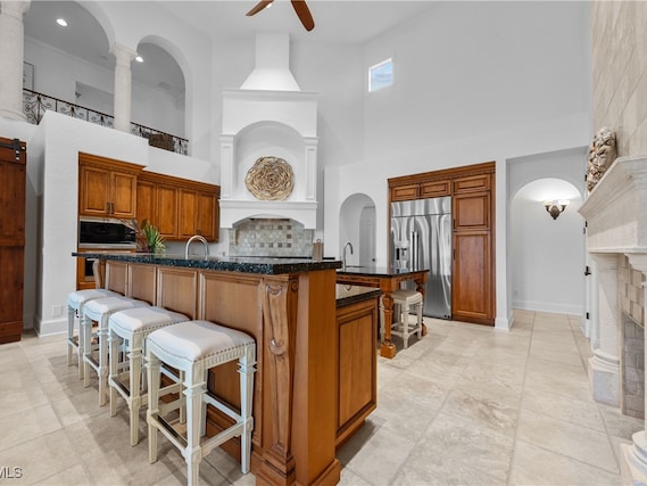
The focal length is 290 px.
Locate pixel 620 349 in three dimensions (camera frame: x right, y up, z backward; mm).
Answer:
(2102, -761, -2212)

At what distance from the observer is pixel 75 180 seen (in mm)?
3683

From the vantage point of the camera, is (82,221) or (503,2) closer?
(82,221)

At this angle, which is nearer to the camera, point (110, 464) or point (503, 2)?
point (110, 464)

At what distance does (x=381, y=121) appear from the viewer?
626 cm

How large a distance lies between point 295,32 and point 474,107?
396 centimetres

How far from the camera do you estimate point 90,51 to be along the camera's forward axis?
20.2 feet

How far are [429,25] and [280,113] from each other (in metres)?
3.25

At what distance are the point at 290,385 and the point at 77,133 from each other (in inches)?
176

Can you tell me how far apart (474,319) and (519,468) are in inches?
128

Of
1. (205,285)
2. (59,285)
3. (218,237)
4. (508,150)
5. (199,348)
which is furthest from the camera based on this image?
(218,237)

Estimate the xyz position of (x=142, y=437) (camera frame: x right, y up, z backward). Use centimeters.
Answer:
(-106, -113, -164)

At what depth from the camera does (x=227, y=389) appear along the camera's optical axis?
161 centimetres

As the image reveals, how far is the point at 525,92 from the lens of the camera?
467cm

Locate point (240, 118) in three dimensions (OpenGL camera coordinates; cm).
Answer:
(-156, 230, -535)

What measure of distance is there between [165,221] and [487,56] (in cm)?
619

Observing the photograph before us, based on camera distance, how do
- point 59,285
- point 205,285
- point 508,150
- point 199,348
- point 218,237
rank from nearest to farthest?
point 199,348
point 205,285
point 59,285
point 508,150
point 218,237

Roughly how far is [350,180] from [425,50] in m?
2.78

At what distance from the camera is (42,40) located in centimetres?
573

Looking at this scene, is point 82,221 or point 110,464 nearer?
point 110,464

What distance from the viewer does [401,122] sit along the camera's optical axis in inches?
236

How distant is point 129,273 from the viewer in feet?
8.36

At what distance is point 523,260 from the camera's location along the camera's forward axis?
5.73m
